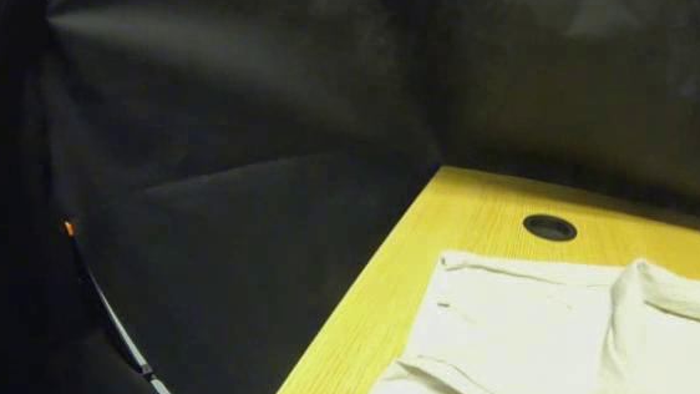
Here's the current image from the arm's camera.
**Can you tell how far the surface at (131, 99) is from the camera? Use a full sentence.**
In camera coordinates, the surface at (131, 99) has a depth of 32.7 cm.

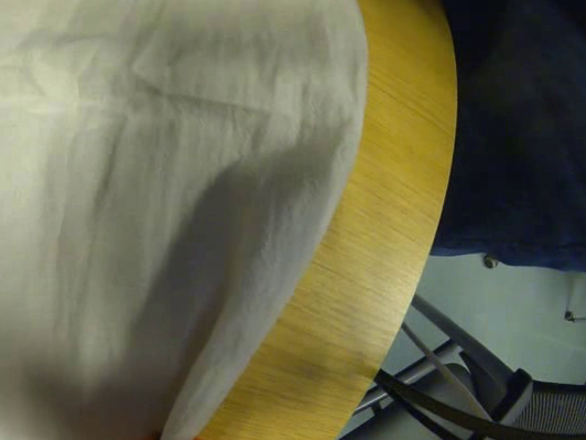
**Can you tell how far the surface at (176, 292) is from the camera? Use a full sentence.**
In camera coordinates, the surface at (176, 292) has a depth of 12.0 cm.

